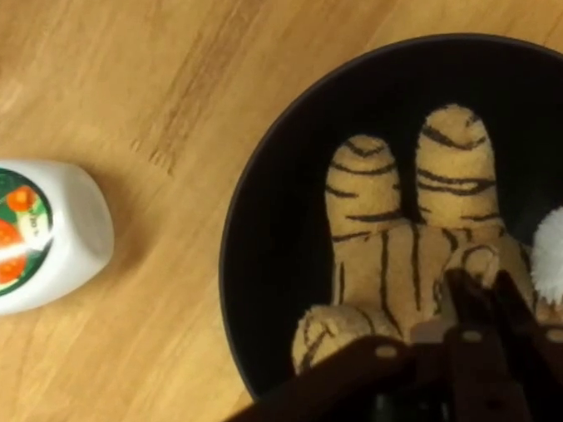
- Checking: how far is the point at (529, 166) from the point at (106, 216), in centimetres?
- 17.8 cm
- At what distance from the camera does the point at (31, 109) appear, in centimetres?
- 29.1 cm
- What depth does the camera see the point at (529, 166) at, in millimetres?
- 229 mm
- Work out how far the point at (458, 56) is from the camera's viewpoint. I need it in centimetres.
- 20.8 cm
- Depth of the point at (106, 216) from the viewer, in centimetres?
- 27.6 cm
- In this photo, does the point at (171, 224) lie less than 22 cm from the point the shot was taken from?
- no
